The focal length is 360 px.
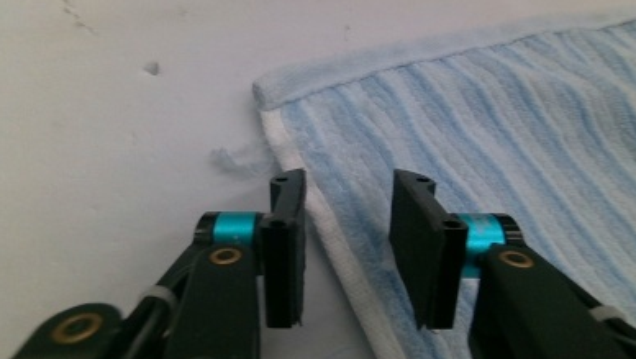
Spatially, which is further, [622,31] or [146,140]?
[622,31]

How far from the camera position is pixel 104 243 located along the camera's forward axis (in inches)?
4.06

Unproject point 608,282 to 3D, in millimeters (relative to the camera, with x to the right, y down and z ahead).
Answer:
(97, 34, 118)

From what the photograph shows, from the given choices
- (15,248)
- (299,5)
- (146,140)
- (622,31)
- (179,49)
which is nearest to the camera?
(15,248)

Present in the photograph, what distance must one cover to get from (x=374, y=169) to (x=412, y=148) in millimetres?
19

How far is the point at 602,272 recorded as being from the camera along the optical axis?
0.12 meters

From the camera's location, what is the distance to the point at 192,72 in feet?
0.46

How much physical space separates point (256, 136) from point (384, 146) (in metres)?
0.05

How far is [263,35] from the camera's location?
0.16m

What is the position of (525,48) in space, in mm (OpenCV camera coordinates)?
(104, -66, 179)

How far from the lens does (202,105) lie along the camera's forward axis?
0.435ft

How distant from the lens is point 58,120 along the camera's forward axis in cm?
12.1

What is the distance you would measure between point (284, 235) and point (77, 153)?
0.09 m

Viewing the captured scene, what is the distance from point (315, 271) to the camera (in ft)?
0.36

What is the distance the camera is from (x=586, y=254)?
117mm

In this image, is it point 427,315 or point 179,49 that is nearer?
point 427,315

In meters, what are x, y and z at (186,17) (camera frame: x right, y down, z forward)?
(-0.058, -0.071, 0.155)

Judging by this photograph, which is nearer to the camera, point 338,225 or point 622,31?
point 338,225

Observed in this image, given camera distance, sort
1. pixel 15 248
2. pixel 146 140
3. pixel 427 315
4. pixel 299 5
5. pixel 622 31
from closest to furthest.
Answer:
pixel 427 315 → pixel 15 248 → pixel 146 140 → pixel 299 5 → pixel 622 31

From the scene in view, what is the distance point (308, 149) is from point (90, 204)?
72mm

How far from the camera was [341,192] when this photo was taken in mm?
122

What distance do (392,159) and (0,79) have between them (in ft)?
0.46
